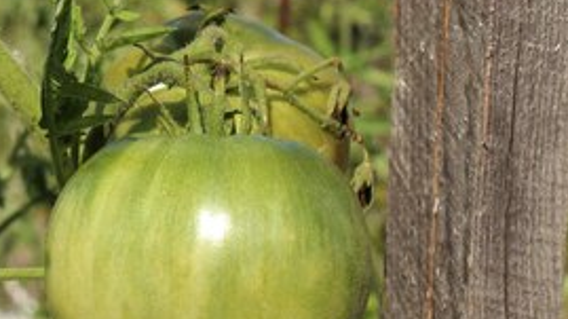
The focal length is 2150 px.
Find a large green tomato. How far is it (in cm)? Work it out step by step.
Location: (210, 265)
Edges: (49, 260), (370, 273)
Size in the image = √((370 − 49)² + (273 − 260)²) = 321 px
Real size ≈ 8.4 cm
Distance = focal length × real size ÷ size in the image = 2150 × 8.4 ÷ 321 = 56.3 cm
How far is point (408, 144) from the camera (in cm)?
62.4
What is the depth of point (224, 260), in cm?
55.4
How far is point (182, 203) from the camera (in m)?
0.558
